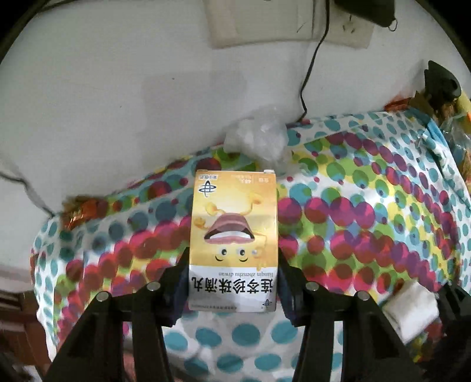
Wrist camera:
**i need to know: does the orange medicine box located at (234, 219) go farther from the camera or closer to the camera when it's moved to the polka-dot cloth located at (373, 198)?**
farther

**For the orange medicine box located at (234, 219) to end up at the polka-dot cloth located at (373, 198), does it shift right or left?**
right

